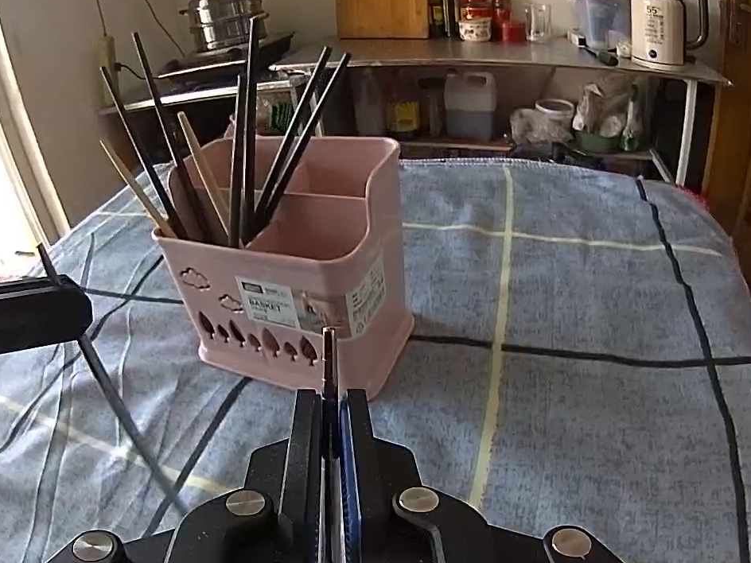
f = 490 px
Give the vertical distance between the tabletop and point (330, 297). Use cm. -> 8.1
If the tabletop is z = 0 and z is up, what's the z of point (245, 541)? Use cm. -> 16.6
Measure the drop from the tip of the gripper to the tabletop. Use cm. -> 13.5
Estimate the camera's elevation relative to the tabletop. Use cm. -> 23.9
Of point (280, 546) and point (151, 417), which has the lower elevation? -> point (151, 417)
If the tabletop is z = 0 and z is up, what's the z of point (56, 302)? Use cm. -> 16.8
